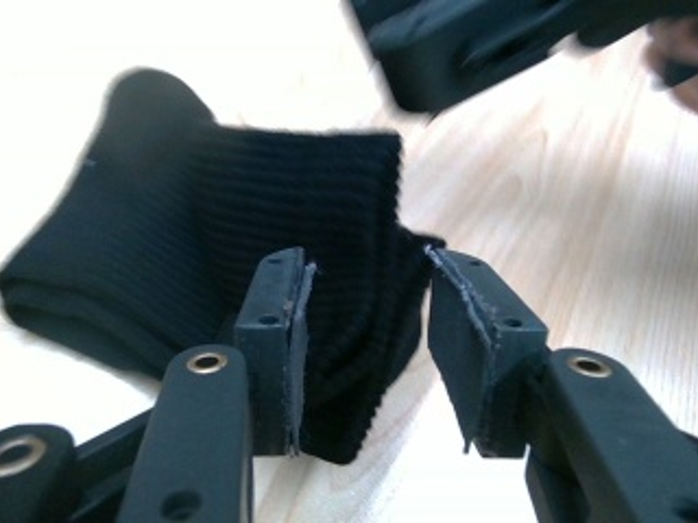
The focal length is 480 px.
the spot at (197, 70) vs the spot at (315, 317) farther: The spot at (197, 70)
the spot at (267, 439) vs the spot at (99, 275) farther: The spot at (99, 275)
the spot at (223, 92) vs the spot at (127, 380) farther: The spot at (223, 92)
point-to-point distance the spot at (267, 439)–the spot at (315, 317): 0.045 m
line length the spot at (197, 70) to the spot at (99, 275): 0.145 m
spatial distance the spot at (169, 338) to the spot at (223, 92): 0.146 m
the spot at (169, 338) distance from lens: 0.131 m
